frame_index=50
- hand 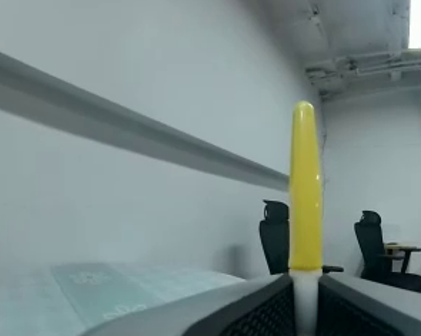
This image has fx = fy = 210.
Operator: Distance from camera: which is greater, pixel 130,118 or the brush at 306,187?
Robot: Pixel 130,118.
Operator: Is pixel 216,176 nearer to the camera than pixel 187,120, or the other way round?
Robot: Pixel 187,120.
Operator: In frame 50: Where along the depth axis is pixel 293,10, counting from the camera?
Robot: 1.93 m.
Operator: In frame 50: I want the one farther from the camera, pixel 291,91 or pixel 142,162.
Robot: Pixel 291,91.
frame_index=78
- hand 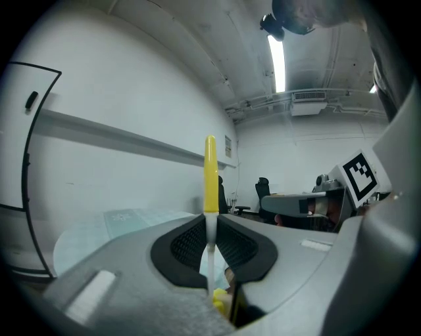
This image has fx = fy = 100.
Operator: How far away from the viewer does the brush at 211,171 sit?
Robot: 0.10 m.
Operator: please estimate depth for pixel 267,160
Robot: 2.73 m.
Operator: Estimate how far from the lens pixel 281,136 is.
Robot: 2.55 m.
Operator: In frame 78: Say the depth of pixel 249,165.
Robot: 2.98 m.
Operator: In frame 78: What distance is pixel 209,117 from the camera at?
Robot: 1.98 m.
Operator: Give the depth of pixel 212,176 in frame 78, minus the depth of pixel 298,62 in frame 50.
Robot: -2.51 m.
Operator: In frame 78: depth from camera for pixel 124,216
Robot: 0.63 m.
